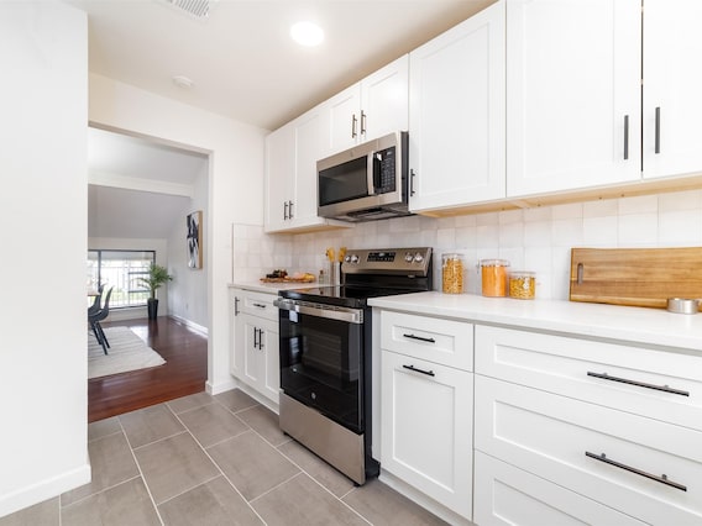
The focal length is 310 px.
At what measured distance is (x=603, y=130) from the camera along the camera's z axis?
3.52ft

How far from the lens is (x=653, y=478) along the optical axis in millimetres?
796

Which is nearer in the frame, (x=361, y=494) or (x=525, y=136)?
(x=525, y=136)

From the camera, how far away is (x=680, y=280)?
112 centimetres

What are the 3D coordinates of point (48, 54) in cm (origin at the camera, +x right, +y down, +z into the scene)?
(-142, -98, 157)

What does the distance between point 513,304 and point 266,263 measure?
229cm

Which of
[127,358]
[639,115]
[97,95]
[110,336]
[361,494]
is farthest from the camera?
[110,336]

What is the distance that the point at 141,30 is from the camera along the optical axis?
1.77 m

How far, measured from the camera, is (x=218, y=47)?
1890mm

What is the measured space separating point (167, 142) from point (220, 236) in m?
0.81

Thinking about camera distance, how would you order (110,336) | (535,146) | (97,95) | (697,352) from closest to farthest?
(697,352), (535,146), (97,95), (110,336)

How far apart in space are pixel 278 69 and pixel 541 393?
2291 mm

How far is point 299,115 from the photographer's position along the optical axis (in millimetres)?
2720

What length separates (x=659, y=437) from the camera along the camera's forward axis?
2.59 feet

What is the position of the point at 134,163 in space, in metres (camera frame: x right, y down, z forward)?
(-2.99, -1.38, 4.55)

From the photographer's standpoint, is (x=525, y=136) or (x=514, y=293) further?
(x=514, y=293)

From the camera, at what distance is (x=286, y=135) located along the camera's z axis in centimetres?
263

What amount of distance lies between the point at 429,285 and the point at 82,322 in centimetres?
185

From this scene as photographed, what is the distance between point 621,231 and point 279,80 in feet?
7.24

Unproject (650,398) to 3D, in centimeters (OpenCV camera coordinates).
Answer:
(81, 37, 80)

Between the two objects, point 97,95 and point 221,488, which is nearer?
point 221,488

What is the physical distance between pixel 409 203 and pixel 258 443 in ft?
5.54

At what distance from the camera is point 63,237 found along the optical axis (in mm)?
1604
